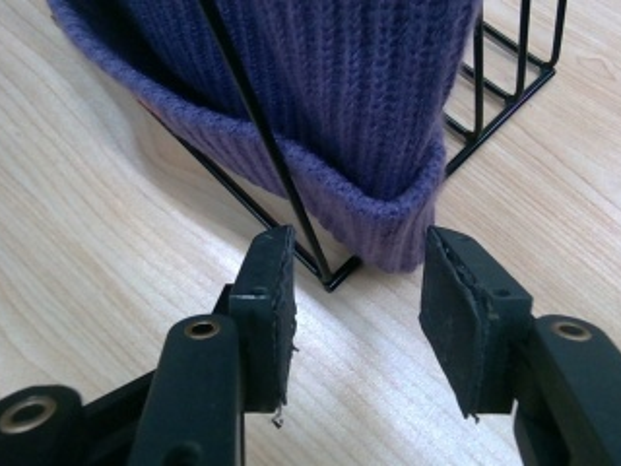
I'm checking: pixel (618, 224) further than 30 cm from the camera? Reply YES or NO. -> NO
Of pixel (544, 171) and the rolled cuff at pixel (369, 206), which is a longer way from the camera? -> Pixel (544, 171)
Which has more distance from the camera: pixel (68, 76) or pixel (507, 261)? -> Pixel (68, 76)
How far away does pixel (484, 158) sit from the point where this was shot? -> 18.6 cm
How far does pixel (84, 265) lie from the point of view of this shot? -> 16.2 cm
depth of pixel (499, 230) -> 17.2 cm
